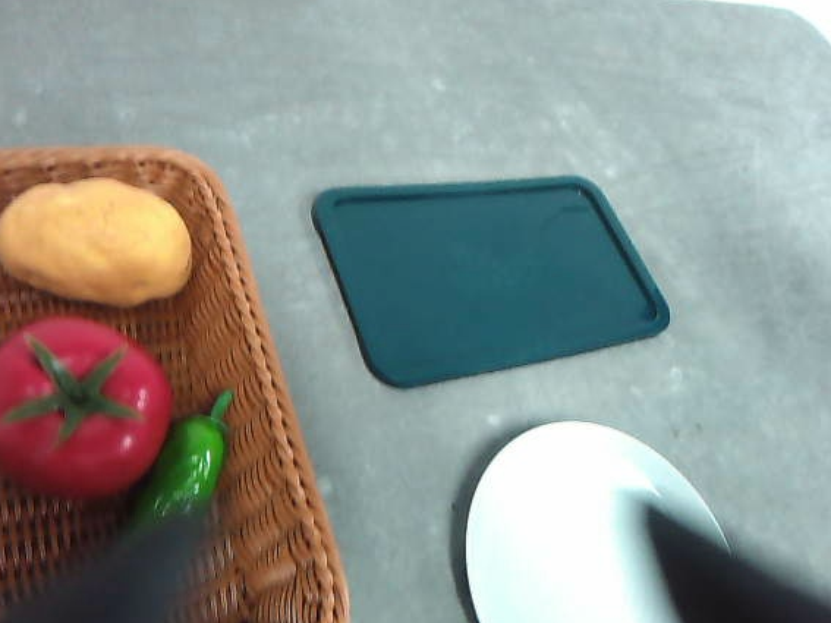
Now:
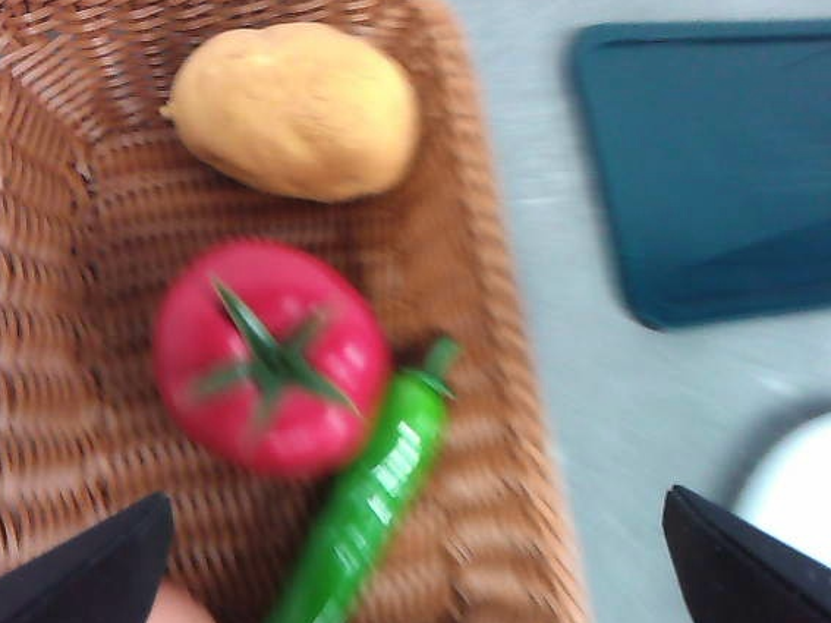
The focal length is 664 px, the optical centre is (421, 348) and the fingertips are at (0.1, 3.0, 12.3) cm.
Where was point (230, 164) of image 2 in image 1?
[40, 276]
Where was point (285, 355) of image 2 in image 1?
[86, 391]
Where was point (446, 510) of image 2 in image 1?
[239, 535]
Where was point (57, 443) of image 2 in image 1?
out of view
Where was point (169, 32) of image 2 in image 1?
out of view
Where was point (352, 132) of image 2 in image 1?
[139, 247]
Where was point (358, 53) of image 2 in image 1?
[142, 196]
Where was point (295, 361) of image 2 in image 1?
[94, 395]
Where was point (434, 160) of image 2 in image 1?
[209, 268]
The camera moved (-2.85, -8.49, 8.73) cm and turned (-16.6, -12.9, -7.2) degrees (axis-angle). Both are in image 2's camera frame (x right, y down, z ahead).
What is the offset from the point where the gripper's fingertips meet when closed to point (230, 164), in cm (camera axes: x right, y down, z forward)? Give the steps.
Same point in image 1: (40, 276)
Lens distortion: small
Corrected for the turn = (40, 276) rotated by (16.6, 12.9, 7.2) degrees = (220, 47)
Disparity in y = 47 - 164 = -117 px
Pixels from centre = 47 - 348 = -301 px
Depth = (focal length * move down - pixels from centre * move ahead) / disparity = (664 * (-8.49) - (-301) * 8.73) / (-117) = (-5637.36 - (-2627.73)) / (-117) = -3009.63 / (-117) = 25.7 cm
Right of the camera = (x - centre x) * depth / focal length = (230 - 421) * 25.7 / 664 = -7.4 cm
Down from the camera = (y - centre y) * depth / focal length = (164 - 348) * 25.7 / 664 = -7.1 cm
Offset = (right, down, depth) - fingertips = (-7.4, -7.1, 25.7) - (0.1, 3.0, 12.3) = (-7.5, -10.1, 13.4) cm
Would the fingertips close on that exact spot? no
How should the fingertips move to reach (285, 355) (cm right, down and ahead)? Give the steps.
Same point in image 1: (86, 391)
Lens distortion: small
Corrected for the turn = (86, 391) rotated by (16.6, 12.9, 7.2) degrees = (260, 168)
Disparity in y = 168 - 355 = -187 px
Pixels from centre = 168 - 348 = -180 px
Depth = (focal length * move down - pixels from centre * move ahead) / disparity = (664 * (-8.49) - (-180) * 8.73) / (-187) = (-5637.36 - (-1571.4)) / (-187) = -4065.96 / (-187) = 21.7 cm
Right of the camera = (x - centre x) * depth / focal length = (285 - 421) * 21.7 / 664 = -4.4 cm
Down from the camera = (y - centre y) * depth / focal length = (355 - 348) * 21.7 / 664 = 0.2 cm
Offset = (right, down, depth) - fingertips = (-4.4, 0.2, 21.7) - (0.1, 3.0, 12.3) = (-4.5, -2.8, 9.4) cm
Would the fingertips close on that exact spot? no
